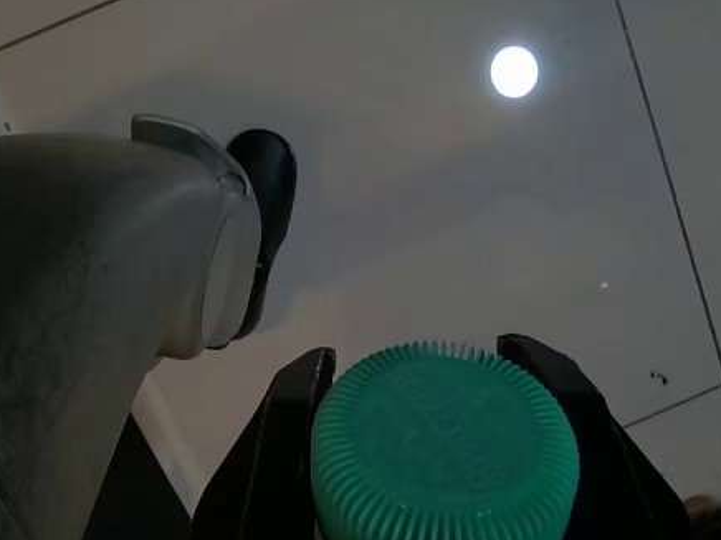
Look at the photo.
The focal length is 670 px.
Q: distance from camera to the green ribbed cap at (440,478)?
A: Roughly 0.065 m.
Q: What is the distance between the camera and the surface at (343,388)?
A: Estimated at 0.074 m.
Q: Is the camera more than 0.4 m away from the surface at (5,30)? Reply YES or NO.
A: YES
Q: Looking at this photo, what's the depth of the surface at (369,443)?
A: Maybe 0.068 m.
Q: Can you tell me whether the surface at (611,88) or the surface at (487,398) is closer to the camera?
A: That would be the surface at (487,398).
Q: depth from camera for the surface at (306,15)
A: Estimated at 0.579 m.
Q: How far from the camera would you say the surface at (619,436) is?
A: The depth is 0.078 m.
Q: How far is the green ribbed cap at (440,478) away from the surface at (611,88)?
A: Just about 0.626 m.
